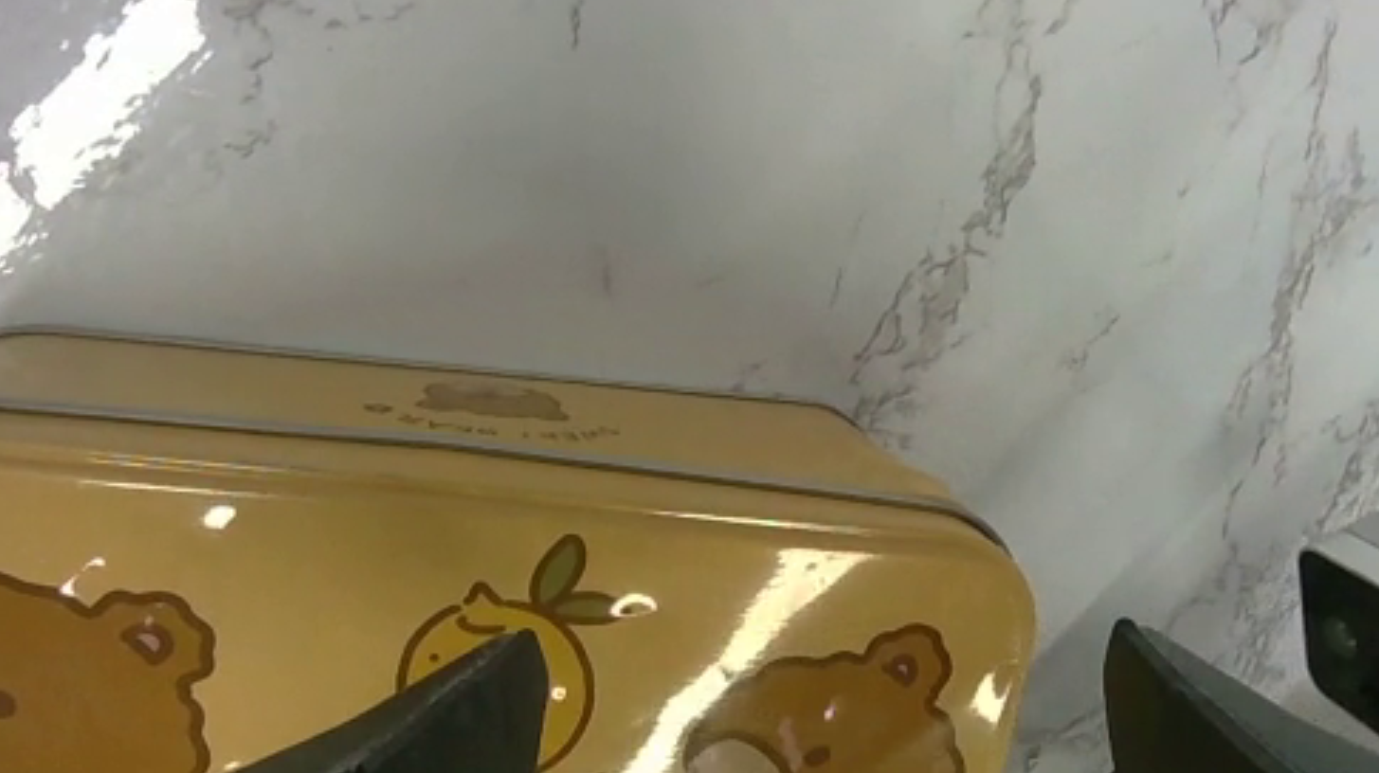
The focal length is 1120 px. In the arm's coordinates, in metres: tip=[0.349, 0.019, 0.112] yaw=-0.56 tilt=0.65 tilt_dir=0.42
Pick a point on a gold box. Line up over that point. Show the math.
Gold box: pixel (191, 552)
Spot straight below the gripper: (743, 580)
Gap right in the picture ≈ -0.075 m
Gap up in the picture ≈ 0.013 m
Picture right, in the arm's axes = (cos(yaw), sin(yaw)) = (cos(-0.56), sin(-0.56)) = (0.847, -0.531)
Picture up, in the arm's axes = (-sin(yaw), cos(yaw)) = (0.531, 0.847)
Move = gap right × picture right + gap up × picture up = -0.075 × (0.847, -0.531) + 0.013 × (0.531, 0.847) = (-0.057, 0.051) m
Target = tip + move = (0.349, 0.019) + (-0.057, 0.051) = (0.292, 0.070) m
Distance to move = √((-0.057)² + 0.051²) = 0.076 m
Lined up before the move (within 0.02 m)? 0.076 ≥ 0.02, so no
